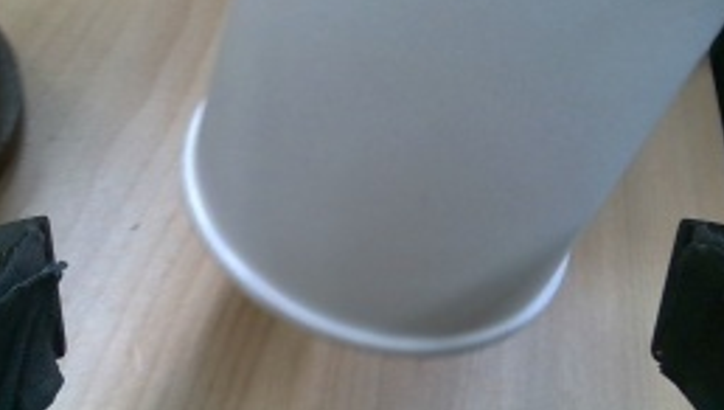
[INFO] measured depth of the cup at [458, 77] (millimetres): 88
[INFO] more distant: the surface at [239, 358] or the surface at [301, 293]: surface at [239, 358]
[INFO] viewer distance to the surface at [722, 172] (millimetres): 280
[INFO] estimated 3D distance, the surface at [147, 164] to the cup at [458, 77] (millimetres): 131
[INFO] the surface at [332, 189] camera distance (millimetres): 103
